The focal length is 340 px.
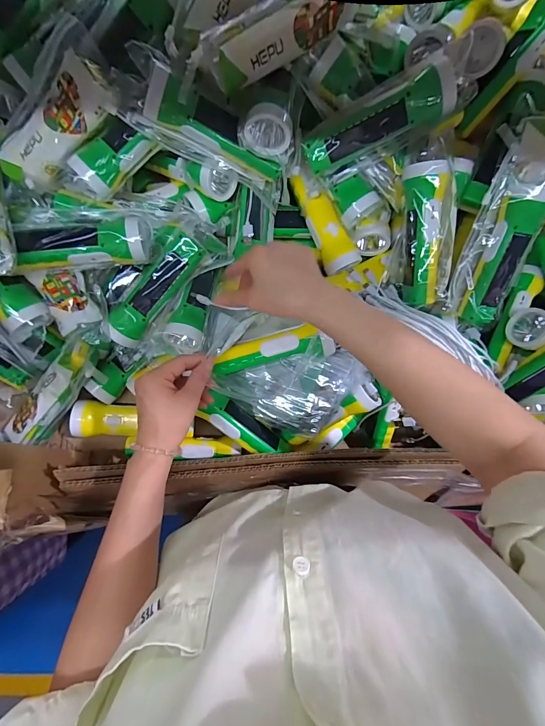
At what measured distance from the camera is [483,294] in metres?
0.439

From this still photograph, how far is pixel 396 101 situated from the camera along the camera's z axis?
1.218 ft

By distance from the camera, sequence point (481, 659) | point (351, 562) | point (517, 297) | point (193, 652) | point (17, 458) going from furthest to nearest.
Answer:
point (517, 297)
point (17, 458)
point (351, 562)
point (193, 652)
point (481, 659)

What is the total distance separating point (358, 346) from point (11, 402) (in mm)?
482

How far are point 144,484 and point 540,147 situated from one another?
56.7cm

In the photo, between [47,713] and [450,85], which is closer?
[47,713]

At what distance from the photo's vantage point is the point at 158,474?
33.2 centimetres

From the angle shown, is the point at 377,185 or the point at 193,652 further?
the point at 377,185

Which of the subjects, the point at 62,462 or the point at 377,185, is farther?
the point at 62,462

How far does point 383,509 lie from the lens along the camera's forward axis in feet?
0.905

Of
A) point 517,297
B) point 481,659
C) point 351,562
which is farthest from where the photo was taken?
point 517,297

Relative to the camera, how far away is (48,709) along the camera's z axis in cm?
23.8

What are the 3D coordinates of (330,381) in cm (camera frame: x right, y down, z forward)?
(7.6, 2.4, 44.3)

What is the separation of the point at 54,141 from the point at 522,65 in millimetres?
561

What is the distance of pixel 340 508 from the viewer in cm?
27.2

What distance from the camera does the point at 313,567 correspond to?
0.716 ft

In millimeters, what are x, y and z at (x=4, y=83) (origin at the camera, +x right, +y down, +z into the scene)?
(-323, -337, 411)

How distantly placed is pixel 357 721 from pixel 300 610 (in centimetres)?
5.4

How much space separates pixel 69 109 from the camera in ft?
1.222

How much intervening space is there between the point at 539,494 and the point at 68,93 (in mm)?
557

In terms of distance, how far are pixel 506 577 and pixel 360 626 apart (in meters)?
0.101

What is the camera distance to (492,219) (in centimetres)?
41.2

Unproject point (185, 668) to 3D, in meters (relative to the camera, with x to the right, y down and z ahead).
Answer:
(-0.048, 0.167, 0.186)
